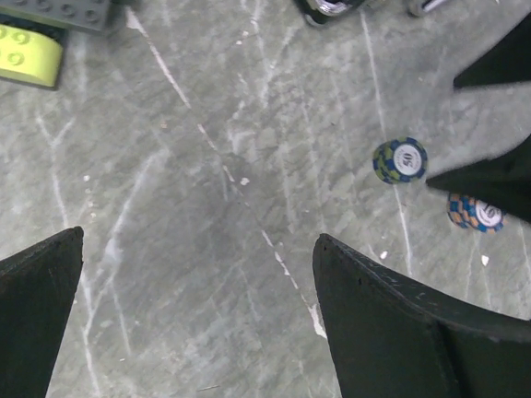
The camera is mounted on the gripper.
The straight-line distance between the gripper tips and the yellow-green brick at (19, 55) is 22 cm.
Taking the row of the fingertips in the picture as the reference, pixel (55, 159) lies above it.
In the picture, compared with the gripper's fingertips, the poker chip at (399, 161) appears higher.
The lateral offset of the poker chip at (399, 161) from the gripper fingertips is 16 cm to the right.
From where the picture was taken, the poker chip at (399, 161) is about 34 cm away.
